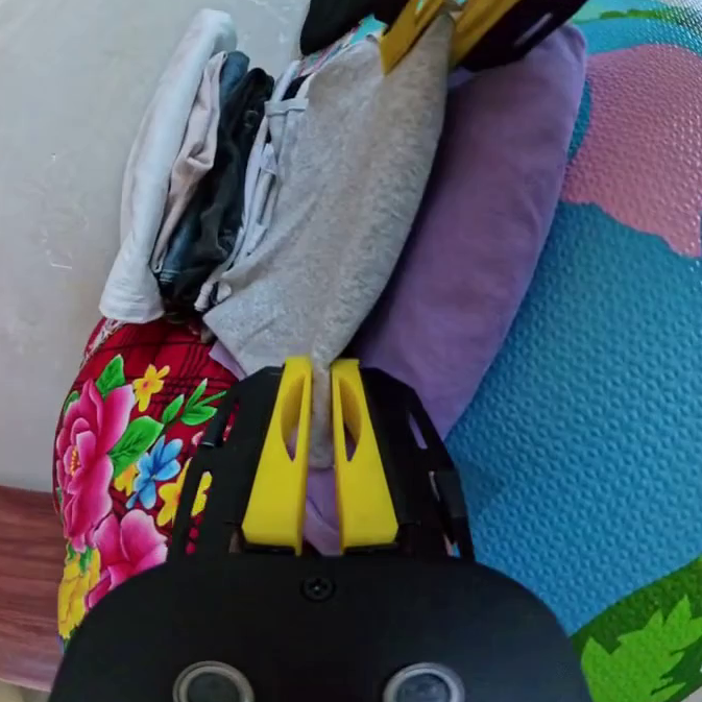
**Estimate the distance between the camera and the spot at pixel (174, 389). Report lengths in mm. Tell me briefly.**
It's about 293mm away.

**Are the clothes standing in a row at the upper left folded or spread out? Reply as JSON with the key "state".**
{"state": "folded"}

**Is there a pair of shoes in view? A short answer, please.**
No, none in view

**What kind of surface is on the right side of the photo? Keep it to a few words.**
A colourful textured mat

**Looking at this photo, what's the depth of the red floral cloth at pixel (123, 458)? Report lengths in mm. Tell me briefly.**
Estimated at 242mm.

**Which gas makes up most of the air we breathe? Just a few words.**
Nitrogen

